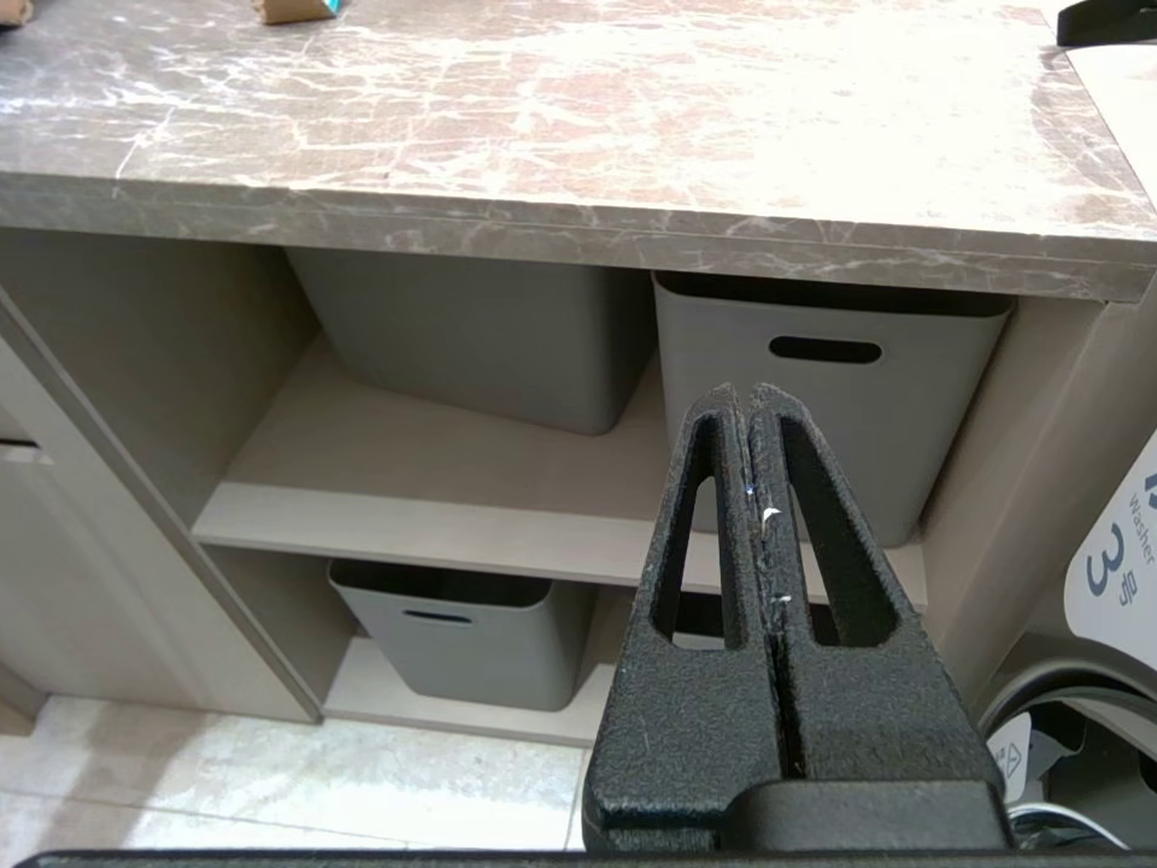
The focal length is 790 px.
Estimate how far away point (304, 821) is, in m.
1.015
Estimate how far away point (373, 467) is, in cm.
84.4
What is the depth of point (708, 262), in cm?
41.7
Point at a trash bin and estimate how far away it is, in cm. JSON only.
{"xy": [476, 631], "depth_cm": 90.7}
